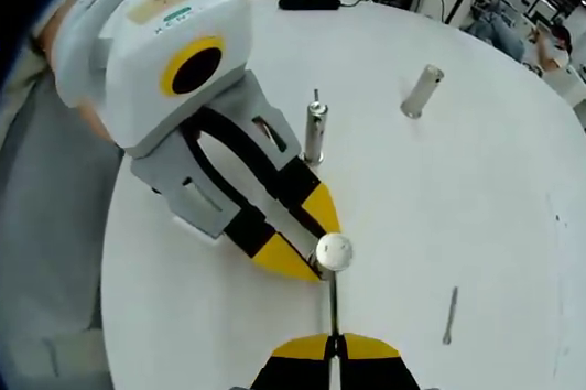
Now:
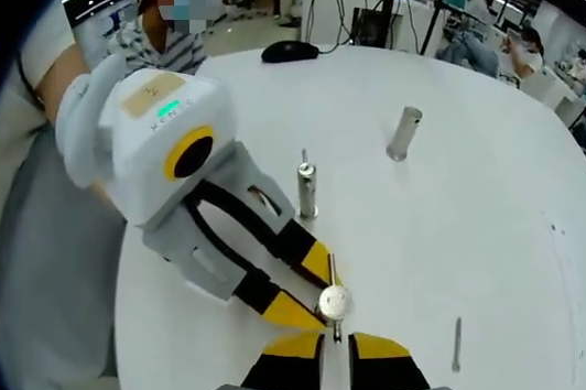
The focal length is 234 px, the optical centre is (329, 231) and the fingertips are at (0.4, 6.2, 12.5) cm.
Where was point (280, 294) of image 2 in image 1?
[274, 237]
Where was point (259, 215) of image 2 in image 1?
[261, 148]
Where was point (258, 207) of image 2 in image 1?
[261, 140]
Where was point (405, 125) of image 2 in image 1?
[424, 82]
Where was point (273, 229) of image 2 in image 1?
[275, 165]
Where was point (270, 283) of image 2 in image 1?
[265, 223]
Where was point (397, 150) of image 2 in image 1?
[412, 107]
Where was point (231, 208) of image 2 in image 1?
[232, 141]
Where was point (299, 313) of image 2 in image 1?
[292, 260]
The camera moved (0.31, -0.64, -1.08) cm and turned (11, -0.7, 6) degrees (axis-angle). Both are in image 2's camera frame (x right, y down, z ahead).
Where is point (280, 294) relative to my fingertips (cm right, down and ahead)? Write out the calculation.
Match in image 1: (274, 237)
Lens distortion: small
Without the rotation = (274, 237) rotated by (-11, 0.7, -6) degrees = (279, 288)
Shift in y = 288 − 294 = -6 px, too small to triangulate
Depth by eye ≈ 13.3 cm
Right of the camera ≈ -2.9 cm
Down from the camera ≈ 3.7 cm
From the fingertips = (right, down, depth) − fingertips = (-2.9, 3.7, 13.3) − (0.4, 6.2, 12.5) = (-3.3, -2.5, 0.8) cm
Would closing now pinch that exact spot? no
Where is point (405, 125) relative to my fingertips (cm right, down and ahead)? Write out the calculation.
Match in image 1: (424, 82)
Lens distortion: too large to triangulate
Depth by eye ≈ 20.9 cm
Right of the camera ≈ 7.6 cm
Down from the camera ≈ -10.7 cm
From the fingertips = (right, down, depth) − fingertips = (7.6, -10.7, 20.9) − (0.4, 6.2, 12.5) = (7.2, -16.9, 8.4) cm
Would closing now pinch that exact spot? no
